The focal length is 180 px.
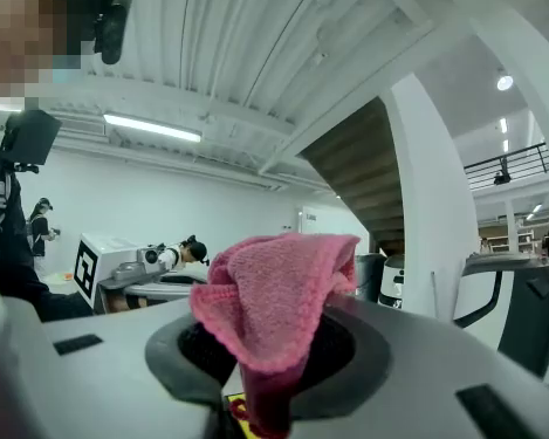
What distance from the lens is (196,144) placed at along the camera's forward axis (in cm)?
264.5

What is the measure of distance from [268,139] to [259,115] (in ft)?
1.849

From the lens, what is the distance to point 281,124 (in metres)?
2.011

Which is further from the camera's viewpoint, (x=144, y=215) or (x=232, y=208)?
(x=232, y=208)

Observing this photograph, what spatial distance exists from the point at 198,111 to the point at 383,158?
7.299 ft

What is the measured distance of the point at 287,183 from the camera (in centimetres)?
338.3

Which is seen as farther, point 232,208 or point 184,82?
point 232,208

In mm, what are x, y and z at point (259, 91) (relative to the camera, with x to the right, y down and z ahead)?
(-155, -1349, 1593)

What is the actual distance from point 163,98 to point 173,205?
186.3 centimetres

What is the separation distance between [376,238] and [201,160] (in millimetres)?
3477

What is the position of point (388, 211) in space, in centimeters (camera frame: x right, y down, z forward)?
(170.8, -9.7, 241.4)

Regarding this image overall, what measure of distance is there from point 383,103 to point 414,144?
0.730 meters

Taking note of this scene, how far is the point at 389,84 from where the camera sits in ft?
3.433

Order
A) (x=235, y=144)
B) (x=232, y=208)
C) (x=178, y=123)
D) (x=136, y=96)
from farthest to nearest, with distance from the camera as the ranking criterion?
(x=232, y=208) → (x=235, y=144) → (x=178, y=123) → (x=136, y=96)

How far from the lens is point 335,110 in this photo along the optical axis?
4.793 ft

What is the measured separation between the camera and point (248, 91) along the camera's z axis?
5.215ft

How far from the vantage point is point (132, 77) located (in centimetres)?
123.5

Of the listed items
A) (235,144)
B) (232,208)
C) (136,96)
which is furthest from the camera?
(232,208)

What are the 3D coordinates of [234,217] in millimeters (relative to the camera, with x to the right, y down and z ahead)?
(-764, -40, 3344)

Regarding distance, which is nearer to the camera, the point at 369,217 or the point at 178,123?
the point at 178,123

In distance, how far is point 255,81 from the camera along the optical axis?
144.4 centimetres

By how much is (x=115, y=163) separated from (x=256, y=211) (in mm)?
2871

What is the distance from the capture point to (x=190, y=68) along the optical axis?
1251 millimetres
